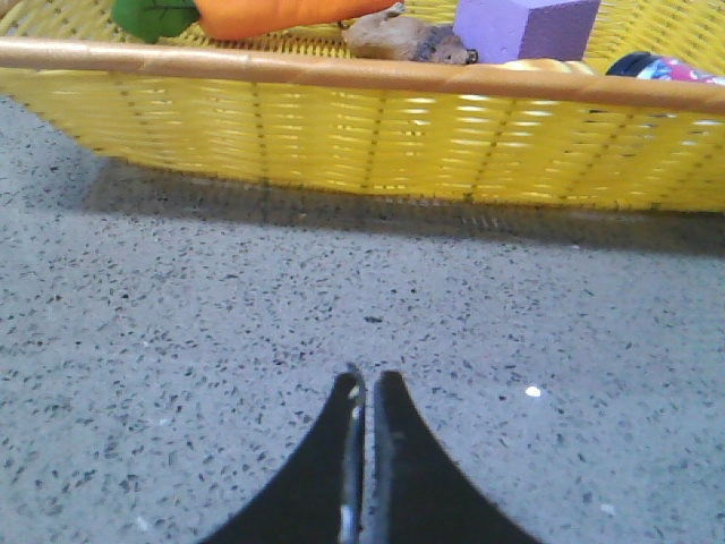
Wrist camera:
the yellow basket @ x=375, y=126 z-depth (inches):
8
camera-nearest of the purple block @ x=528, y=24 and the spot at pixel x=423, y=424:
spot at pixel x=423, y=424
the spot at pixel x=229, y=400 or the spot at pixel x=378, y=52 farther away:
spot at pixel x=378, y=52
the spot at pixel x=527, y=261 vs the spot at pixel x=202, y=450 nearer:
spot at pixel x=202, y=450
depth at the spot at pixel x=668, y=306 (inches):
8
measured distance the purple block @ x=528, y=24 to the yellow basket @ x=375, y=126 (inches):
7
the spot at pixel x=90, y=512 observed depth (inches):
5
